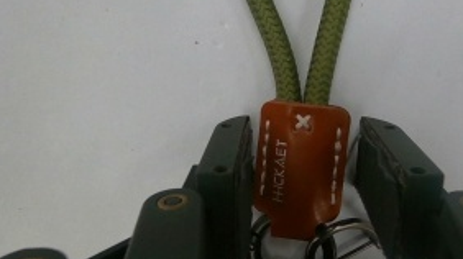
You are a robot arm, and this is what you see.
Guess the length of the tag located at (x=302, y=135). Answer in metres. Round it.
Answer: approx. 0.04 metres
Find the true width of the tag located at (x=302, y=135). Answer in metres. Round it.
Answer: approx. 0.02 metres
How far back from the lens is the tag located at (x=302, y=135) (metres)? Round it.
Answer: approx. 0.09 metres
